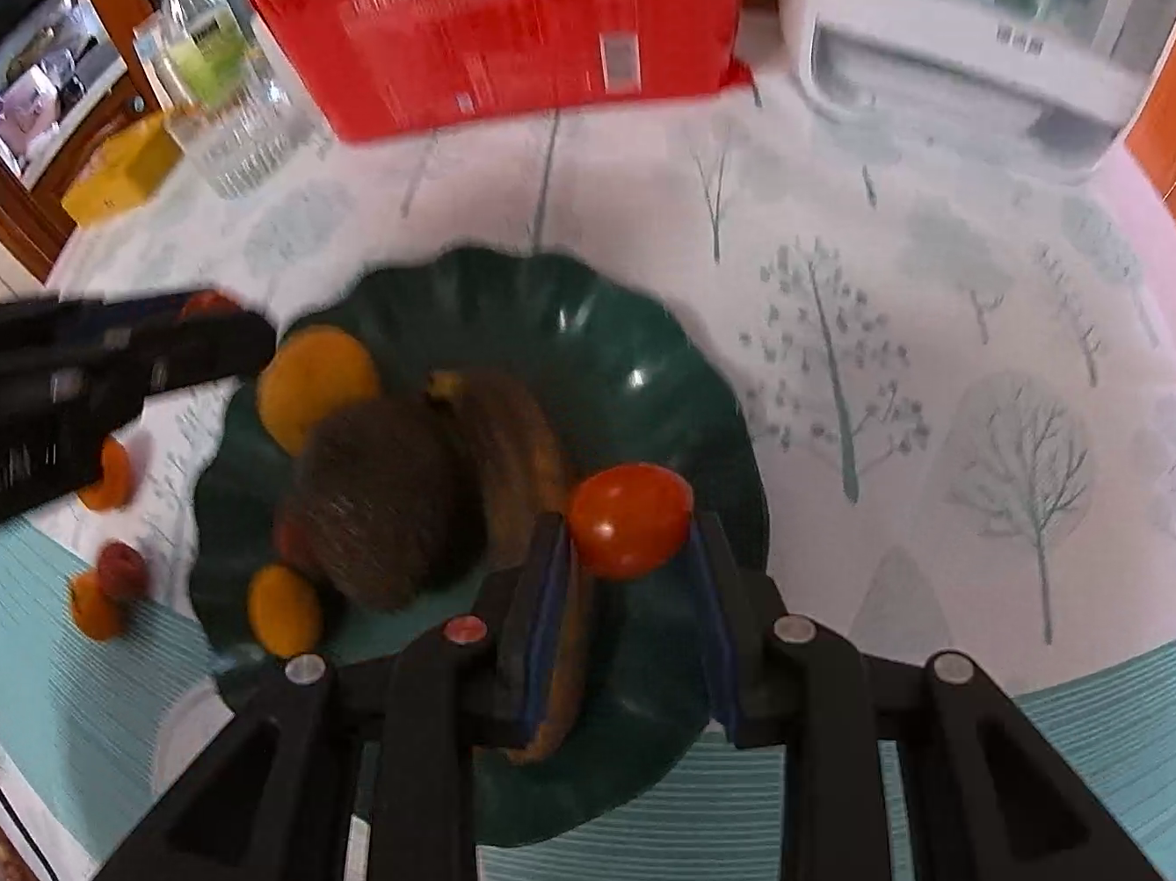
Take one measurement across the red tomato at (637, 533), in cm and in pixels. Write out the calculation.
Actual span ≈ 2.5 cm
Endpoints: (616, 467), (650, 571)
Span in the image = √((650 − 616)² + (571 − 467)²) = 109 px
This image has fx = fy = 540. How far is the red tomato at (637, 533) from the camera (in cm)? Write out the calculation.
Distance from the camera = focal length × actual span / span in the image = 540 × 2.5 / 109 = 12.4 cm
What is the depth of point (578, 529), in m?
0.12
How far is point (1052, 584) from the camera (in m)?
0.17
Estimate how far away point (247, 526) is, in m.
0.19
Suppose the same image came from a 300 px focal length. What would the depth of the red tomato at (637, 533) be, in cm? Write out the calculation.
Distance from the camera = focal length × actual span / span in the image = 300 × 2.5 / 109 = 6.9 cm
